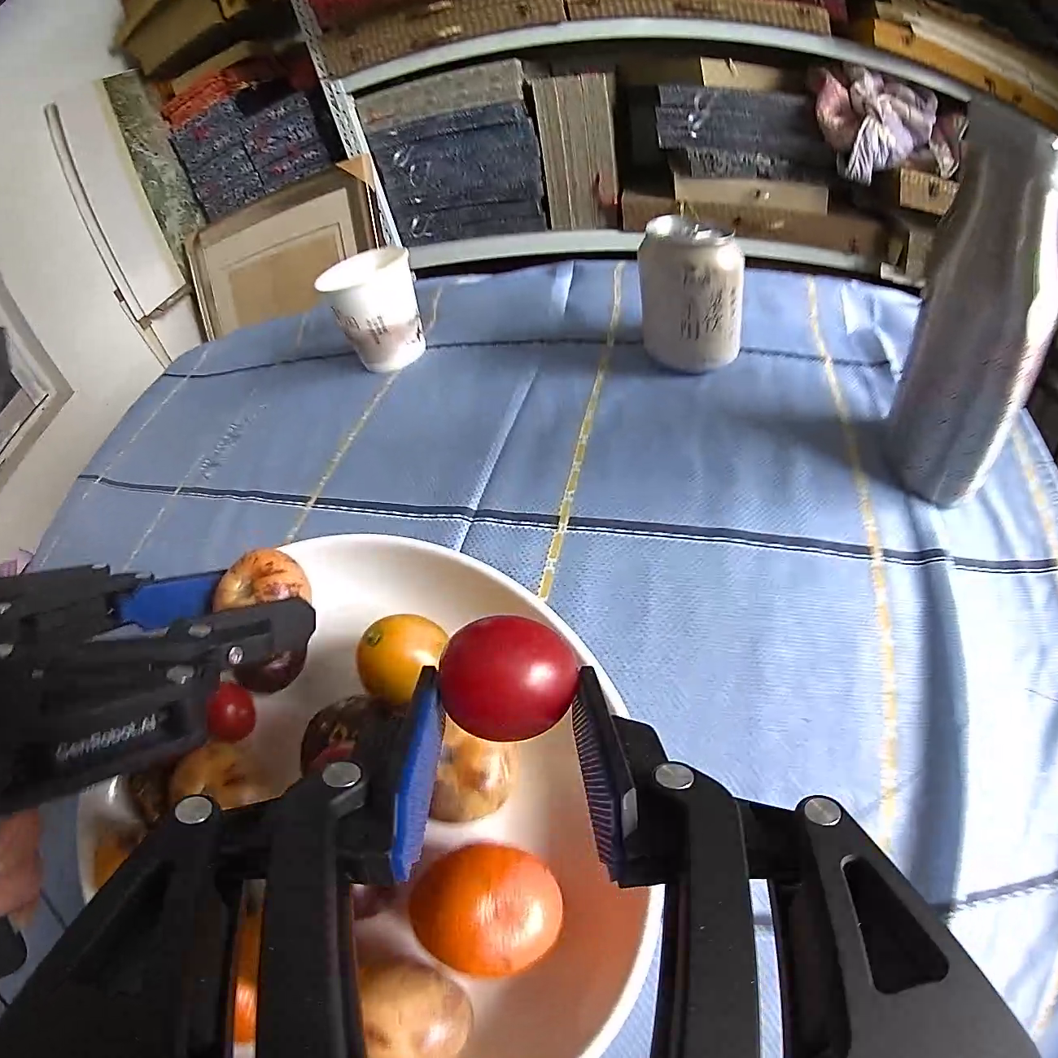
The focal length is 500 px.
Give your best guess for how wide the red tomato near (509, 677) is. Give it in cm. Leave out the unit.
=> 3.1
How far does the camera sit from the plate (cm)? Leave out the unit.
=> 11.4
Tell me how far into the scene the red tomato near (509, 677) sits, measured from the camera. Give it in cm. Leave out the unit.
=> 10.6
